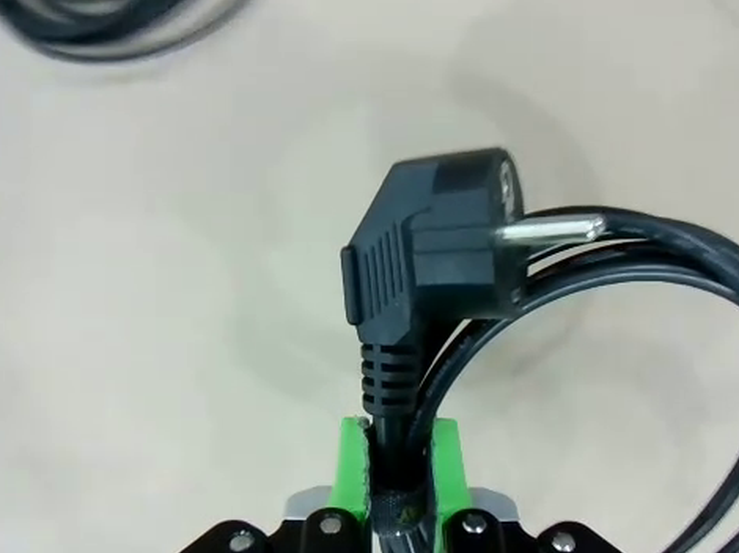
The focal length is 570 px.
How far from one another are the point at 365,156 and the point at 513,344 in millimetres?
104

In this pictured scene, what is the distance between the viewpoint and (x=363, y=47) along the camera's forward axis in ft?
0.710

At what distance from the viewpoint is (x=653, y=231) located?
0.401 ft

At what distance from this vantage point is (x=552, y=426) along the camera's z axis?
0.255 metres

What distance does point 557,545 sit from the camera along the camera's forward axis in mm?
95

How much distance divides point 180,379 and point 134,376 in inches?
1.01

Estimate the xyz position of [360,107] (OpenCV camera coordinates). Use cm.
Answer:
(-0.4, -6.8, 22.3)

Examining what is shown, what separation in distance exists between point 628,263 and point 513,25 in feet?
0.414

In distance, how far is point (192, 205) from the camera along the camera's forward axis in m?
0.240

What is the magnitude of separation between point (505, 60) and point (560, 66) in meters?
0.023

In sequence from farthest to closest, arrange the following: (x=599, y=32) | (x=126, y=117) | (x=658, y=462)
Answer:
1. (x=658, y=462)
2. (x=126, y=117)
3. (x=599, y=32)

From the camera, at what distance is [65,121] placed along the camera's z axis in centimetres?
23.4

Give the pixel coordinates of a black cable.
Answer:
[667,373]

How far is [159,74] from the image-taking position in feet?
0.739

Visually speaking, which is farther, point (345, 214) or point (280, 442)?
point (280, 442)

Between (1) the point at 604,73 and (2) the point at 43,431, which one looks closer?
(1) the point at 604,73

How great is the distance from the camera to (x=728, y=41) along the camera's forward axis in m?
0.198

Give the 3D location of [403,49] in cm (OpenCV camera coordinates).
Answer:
(1.3, -9.1, 21.5)
